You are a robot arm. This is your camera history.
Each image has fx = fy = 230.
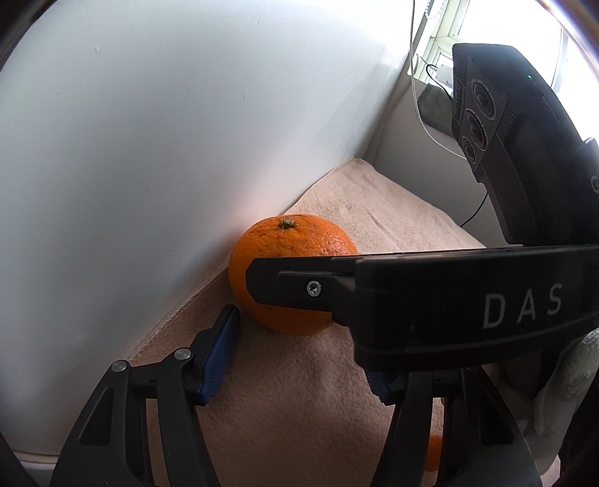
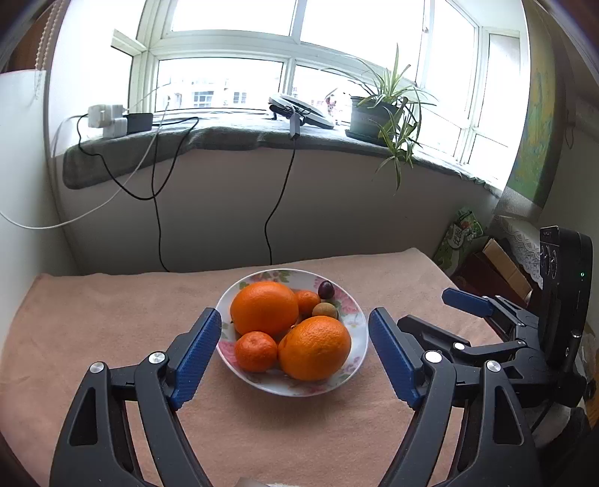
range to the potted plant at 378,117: 18.1 inches
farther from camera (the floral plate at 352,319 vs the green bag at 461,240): the green bag
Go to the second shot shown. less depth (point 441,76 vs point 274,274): point 274,274
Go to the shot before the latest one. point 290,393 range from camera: 4.0 inches
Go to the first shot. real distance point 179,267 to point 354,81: 7.7 inches
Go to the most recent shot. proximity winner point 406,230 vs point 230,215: point 230,215
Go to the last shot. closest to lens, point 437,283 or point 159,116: point 437,283
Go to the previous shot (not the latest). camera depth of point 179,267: 3.9 inches
